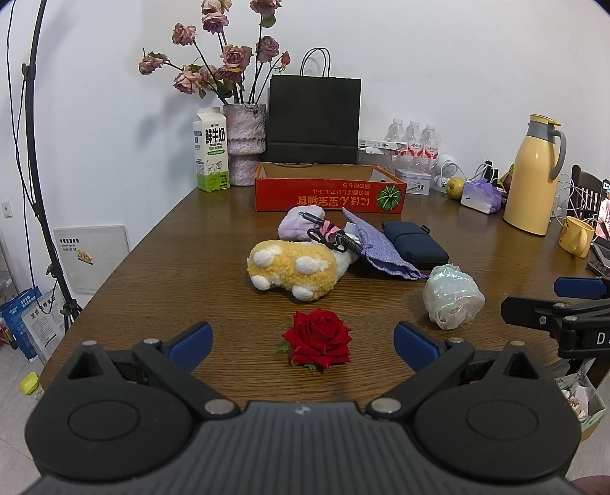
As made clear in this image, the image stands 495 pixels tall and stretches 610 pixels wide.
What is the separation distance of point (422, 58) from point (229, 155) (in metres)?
0.724

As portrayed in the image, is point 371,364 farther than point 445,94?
No

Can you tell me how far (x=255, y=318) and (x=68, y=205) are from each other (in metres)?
1.125

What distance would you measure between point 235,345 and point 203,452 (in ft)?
0.713

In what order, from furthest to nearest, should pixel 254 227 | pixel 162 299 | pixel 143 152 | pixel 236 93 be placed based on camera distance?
pixel 143 152 > pixel 236 93 > pixel 254 227 > pixel 162 299

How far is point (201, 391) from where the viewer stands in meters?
0.065

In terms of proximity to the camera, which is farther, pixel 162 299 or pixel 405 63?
pixel 405 63

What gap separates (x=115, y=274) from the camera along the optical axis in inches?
13.61

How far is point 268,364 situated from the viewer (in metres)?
0.232

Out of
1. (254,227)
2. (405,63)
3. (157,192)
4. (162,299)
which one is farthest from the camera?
(157,192)

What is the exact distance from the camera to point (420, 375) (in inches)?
2.84

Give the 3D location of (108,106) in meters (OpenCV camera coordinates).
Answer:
(-0.689, -0.524, 0.730)

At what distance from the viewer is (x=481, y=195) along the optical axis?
2.233 feet

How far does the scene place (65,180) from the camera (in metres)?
0.821

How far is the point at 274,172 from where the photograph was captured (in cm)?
76.9

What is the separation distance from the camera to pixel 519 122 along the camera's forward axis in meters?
0.820

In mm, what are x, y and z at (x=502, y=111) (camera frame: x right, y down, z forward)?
(780, -557, 807)

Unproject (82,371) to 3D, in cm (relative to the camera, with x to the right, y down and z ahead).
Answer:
(-7.3, 3.9, 6.7)

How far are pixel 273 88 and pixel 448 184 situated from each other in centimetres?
59.7

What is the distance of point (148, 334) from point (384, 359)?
231 mm

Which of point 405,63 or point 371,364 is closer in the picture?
point 371,364

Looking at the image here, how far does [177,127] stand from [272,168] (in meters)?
0.374

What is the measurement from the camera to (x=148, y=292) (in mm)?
316
